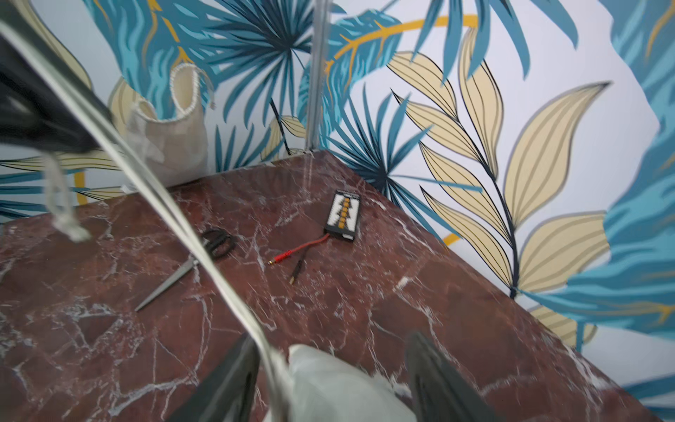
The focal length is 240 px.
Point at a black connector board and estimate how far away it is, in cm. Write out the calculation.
Pixel: (343, 216)
Endpoints: (330, 210), (358, 218)
Size in pixels = sqrt((358 - 330)^2 + (218 - 210)^2) = 29 px
Actual size: about 6.6 cm
Distance from the camera = focal length * actual size / size in pixels = 240 * 6.6 / 29 = 54.6 cm
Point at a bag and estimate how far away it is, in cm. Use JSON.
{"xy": [169, 142], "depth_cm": 37.0}
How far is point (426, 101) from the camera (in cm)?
48.8
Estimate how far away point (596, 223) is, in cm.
34.9
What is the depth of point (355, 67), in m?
0.603
